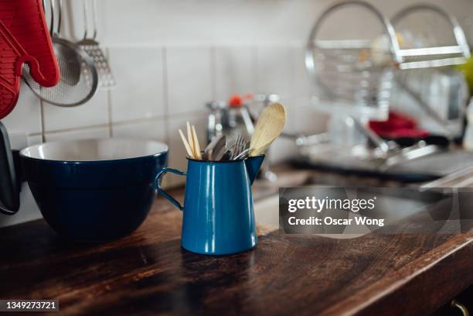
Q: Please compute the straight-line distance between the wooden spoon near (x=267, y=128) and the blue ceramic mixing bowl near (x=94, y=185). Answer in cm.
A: ~32.3 centimeters
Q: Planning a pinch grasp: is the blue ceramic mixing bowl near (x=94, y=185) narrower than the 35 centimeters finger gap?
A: Yes
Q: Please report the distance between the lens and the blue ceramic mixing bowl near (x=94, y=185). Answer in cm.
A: ~150.1 centimeters
